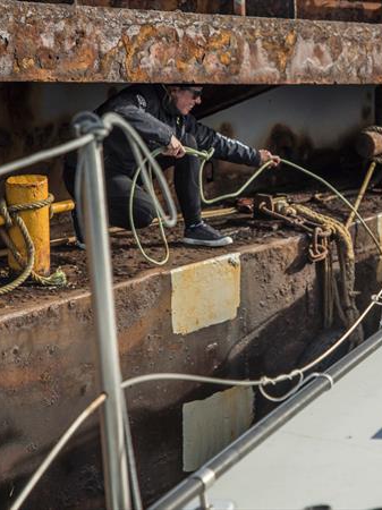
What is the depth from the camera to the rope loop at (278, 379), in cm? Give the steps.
Edges: (258, 391), (309, 378)
Physical size across the line of sight: about 15.5 cm
Size in pixels = sqrt((309 - 258)^2 + (391 - 378)^2) = 53 px
Focal length: about 1060 px
Distance from the camera = focal length * physical size / size in pixels = 1060 * 15.5 / 53 = 310.0 cm
